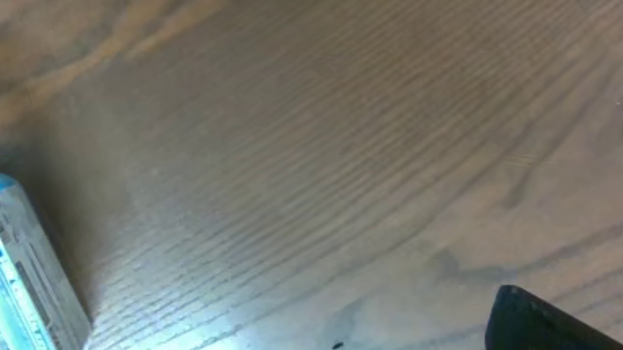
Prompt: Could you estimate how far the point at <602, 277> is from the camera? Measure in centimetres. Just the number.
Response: 33.8

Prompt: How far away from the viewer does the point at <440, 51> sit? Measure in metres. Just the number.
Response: 0.307

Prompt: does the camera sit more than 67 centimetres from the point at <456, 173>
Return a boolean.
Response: false

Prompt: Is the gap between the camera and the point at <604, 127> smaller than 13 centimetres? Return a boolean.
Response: false

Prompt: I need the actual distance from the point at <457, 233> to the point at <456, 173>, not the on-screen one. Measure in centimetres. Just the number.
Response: 3.4

